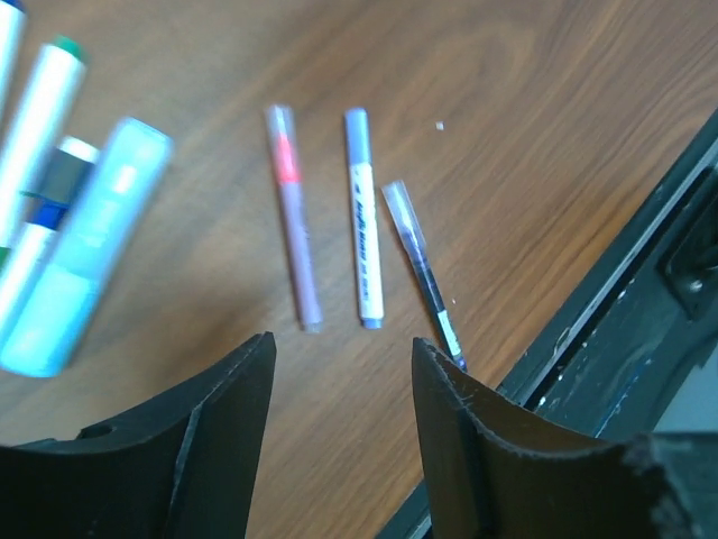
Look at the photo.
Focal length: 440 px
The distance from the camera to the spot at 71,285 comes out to 181 mm.
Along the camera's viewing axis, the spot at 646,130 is 363 mm out.
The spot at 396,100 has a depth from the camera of 262 mm.
